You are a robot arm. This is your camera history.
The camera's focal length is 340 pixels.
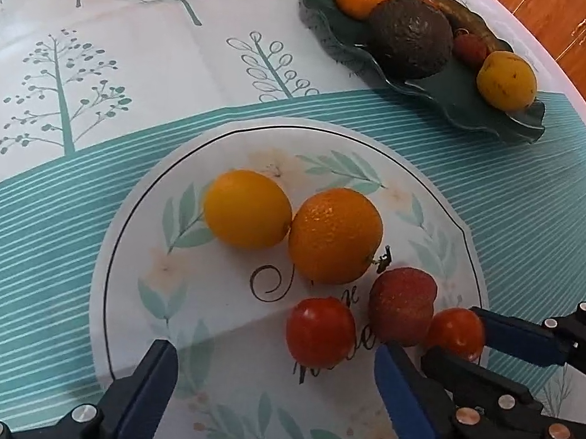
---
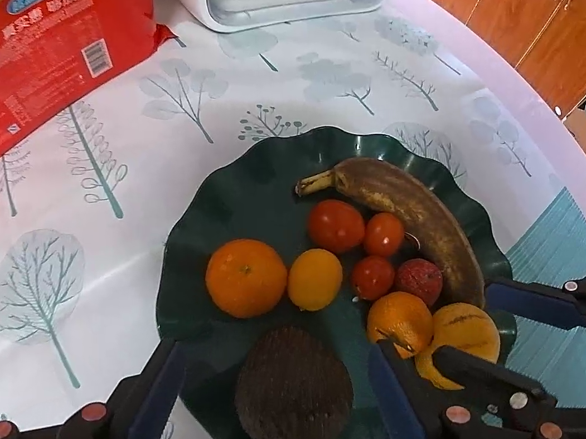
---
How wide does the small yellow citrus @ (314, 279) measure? 3.2 cm.
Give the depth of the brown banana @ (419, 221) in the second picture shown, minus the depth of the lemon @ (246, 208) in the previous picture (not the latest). 8.0 cm.
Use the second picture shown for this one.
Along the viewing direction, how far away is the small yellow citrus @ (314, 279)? 19.4 cm.
